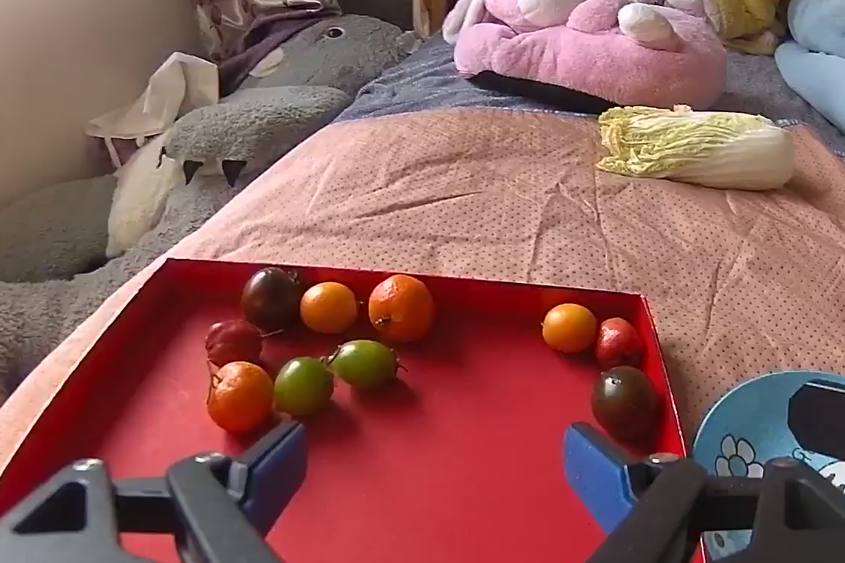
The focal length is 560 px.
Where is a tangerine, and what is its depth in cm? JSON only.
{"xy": [399, 302], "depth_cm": 33.0}
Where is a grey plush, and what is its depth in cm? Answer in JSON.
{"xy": [52, 234], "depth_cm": 85.3}
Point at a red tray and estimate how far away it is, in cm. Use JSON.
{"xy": [437, 476], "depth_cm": 27.2}
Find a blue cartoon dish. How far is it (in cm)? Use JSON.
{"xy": [742, 431], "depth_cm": 28.1}
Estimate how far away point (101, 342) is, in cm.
29.9
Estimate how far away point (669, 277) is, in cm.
40.5
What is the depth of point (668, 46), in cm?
55.9
